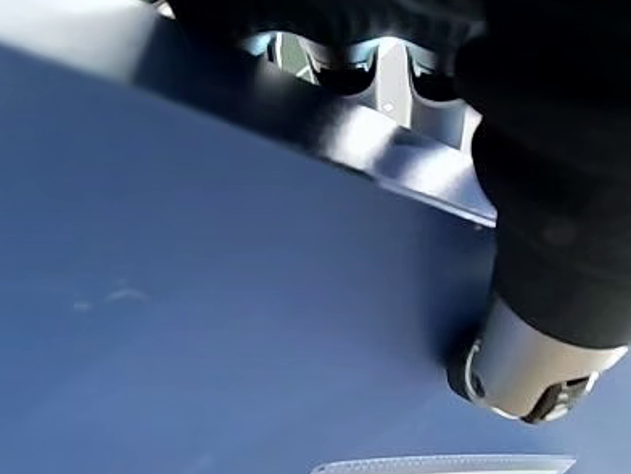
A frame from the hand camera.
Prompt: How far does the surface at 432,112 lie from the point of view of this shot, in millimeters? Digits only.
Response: 144

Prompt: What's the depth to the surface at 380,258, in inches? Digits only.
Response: 3.6

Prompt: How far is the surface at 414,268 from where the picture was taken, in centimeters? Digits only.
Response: 9.6

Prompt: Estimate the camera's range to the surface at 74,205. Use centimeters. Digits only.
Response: 8.0

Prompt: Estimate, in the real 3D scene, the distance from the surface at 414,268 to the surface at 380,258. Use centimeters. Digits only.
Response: 0.8

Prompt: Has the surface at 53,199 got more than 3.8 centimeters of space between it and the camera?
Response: yep

